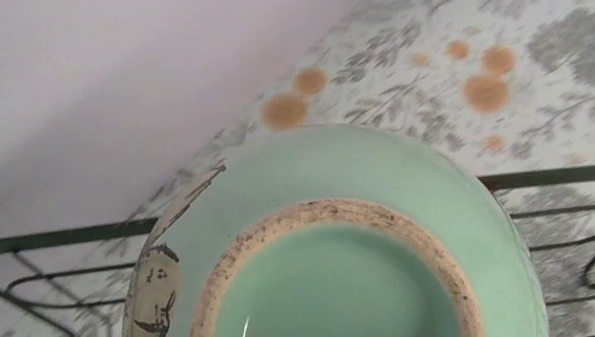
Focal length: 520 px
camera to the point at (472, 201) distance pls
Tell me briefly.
The range from the camera to the point at (472, 201) is 10.8cm.

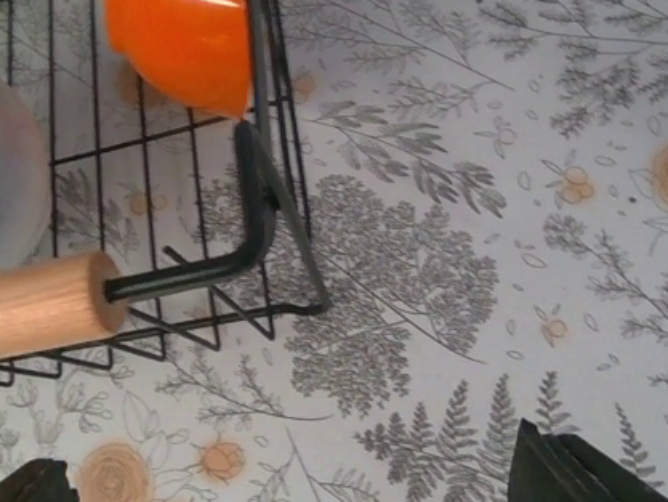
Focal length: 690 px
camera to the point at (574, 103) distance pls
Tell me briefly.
The range from the camera to the point at (574, 103) is 33.8cm.

